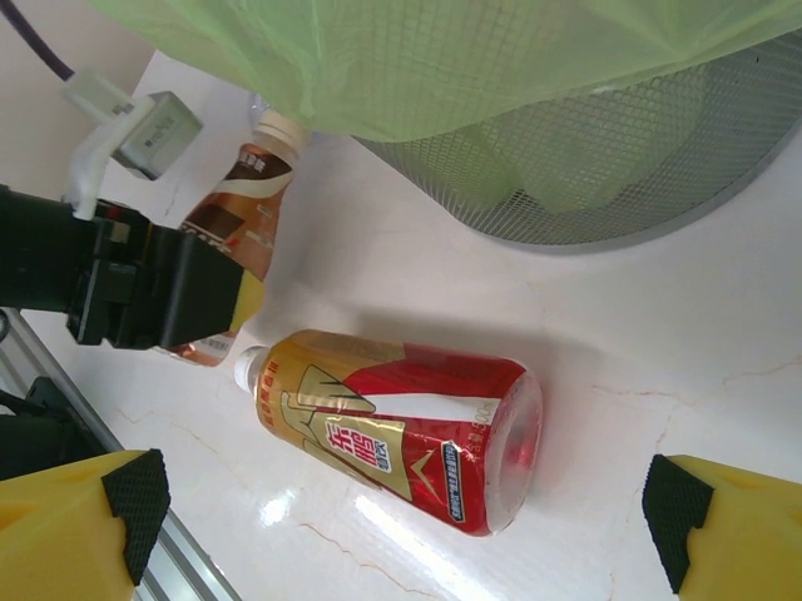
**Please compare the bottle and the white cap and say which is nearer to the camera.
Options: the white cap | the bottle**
the bottle

